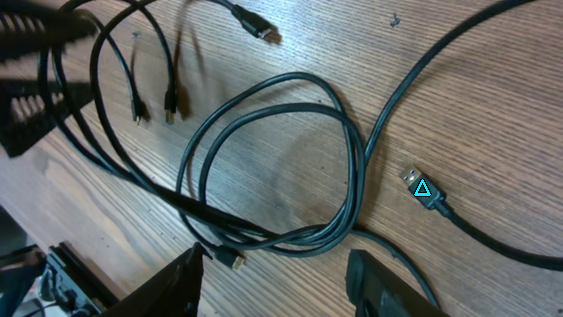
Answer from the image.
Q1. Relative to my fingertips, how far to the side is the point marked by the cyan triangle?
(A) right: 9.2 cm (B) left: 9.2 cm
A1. A

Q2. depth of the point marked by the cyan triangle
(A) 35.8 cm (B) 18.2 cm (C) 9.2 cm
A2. B

